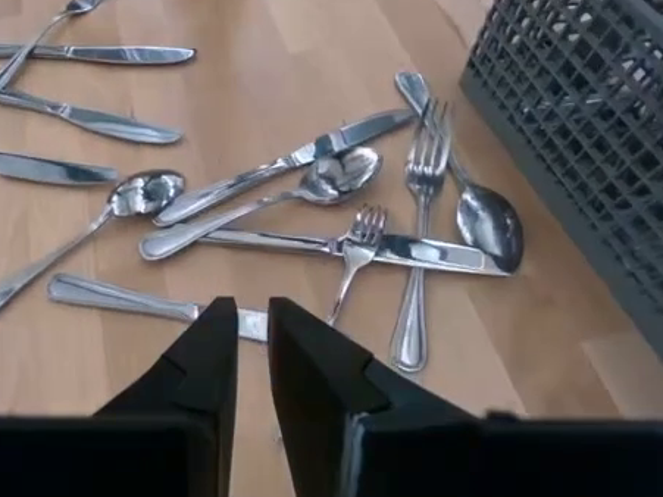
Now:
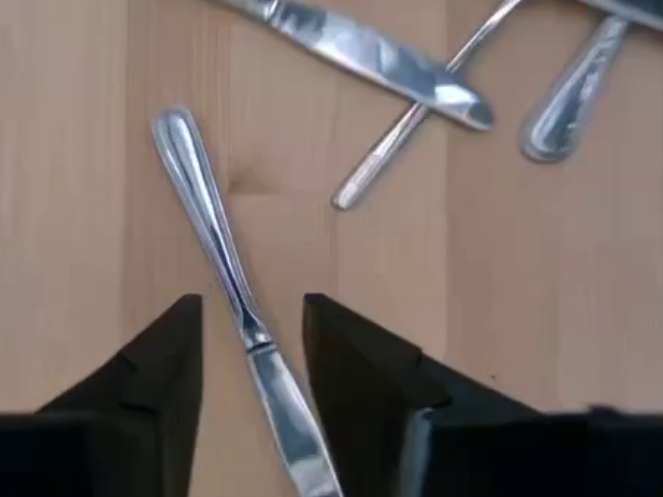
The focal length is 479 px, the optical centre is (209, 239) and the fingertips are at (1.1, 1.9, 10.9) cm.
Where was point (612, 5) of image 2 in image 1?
[411, 262]
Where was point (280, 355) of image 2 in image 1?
out of view
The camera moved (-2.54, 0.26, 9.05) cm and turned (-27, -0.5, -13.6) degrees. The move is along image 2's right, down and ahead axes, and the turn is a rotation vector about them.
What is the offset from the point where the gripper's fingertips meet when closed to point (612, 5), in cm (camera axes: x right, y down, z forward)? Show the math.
Same point in image 1: (411, 262)
Lens distortion: small
Corrected for the turn = (411, 262) rotated by (27, 0.5, 13.6) degrees = (446, 79)
Disparity in x = 446 - 612 = -166 px
Pixels from centre = 446 - 209 = 237 px
Depth = (focal length * move right - pixels from centre * move ahead) / disparity = (479 * (-2.54) - 237 * 9.05) / (-166) = (-1216.66 - 2144.85) / (-166) = -3361.51 / (-166) = 20.3 cm
Right of the camera ~ 17.3 cm
Down from the camera ~ -10.0 cm
Offset = (right, down, depth) - fingertips = (17.3, -10.0, 20.3) - (1.1, 1.9, 10.9) = (16.2, -11.9, 9.4) cm
Between the fingers? no
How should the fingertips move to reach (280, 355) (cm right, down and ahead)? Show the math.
Same point in image 1: out of view, so can't triangulate
Depth by eye ~ 20.5 cm
Right of the camera = (x - centre x) * depth / focal length = (280 - 209) * 20.5 / 479 = 3.0 cm
Down from the camera = (y - centre y) * depth / focal length = (355 - 239) * 20.5 / 479 = 5.0 cm
Offset = (right, down, depth) - fingertips = (3.0, 5.0, 20.5) - (1.1, 1.9, 10.9) = (1.9, 3.1, 9.6) cm
Between the fingers? no
